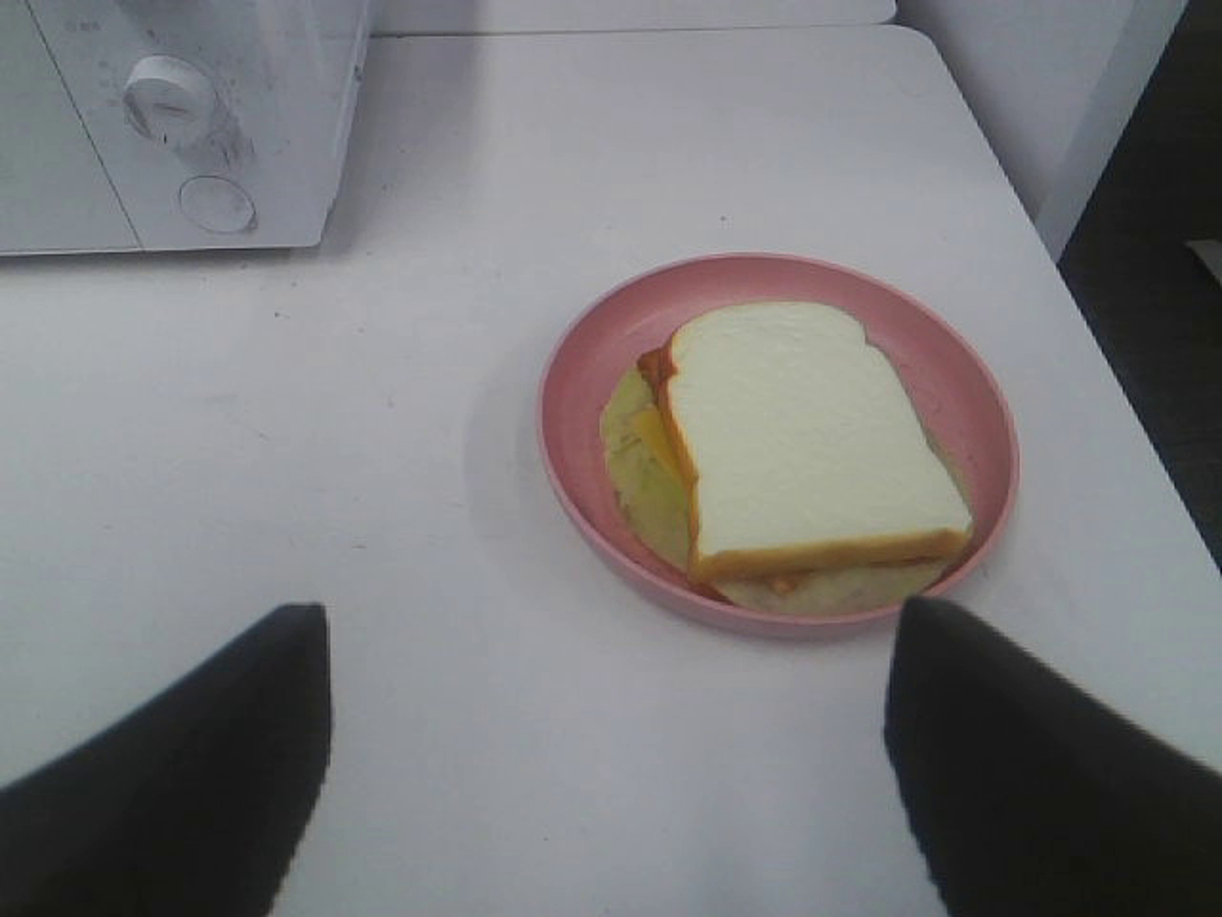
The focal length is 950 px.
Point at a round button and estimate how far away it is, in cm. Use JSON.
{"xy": [214, 201], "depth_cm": 48.2}
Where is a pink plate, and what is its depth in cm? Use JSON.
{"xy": [951, 390], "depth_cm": 45.1}
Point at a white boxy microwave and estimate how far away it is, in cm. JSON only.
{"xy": [167, 123], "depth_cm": 42.9}
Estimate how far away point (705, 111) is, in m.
0.629
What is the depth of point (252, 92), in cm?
43.8
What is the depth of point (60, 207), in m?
0.481
